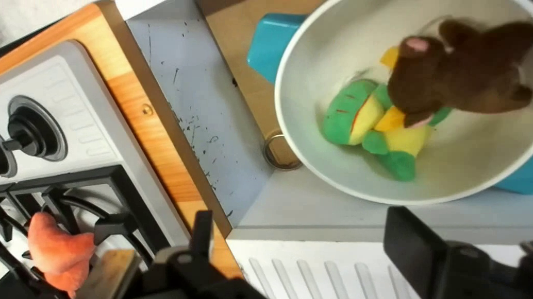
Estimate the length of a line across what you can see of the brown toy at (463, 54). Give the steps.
Actual size ≈ 4.5 cm
Edge pixels: (458, 20), (472, 112)
Apparent size = sqrt((472 - 458)^2 + (112 - 20)^2) = 93 px
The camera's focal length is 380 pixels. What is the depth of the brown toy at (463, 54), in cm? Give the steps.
Distance from the camera = focal length * actual size / apparent size = 380 * 4.5 / 93 = 18.4 cm
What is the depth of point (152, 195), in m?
0.246
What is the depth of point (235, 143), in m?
0.282
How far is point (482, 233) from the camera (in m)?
0.188
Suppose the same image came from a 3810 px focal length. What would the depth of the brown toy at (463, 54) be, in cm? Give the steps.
Distance from the camera = focal length * actual size / apparent size = 3810 * 4.5 / 93 = 184.4 cm
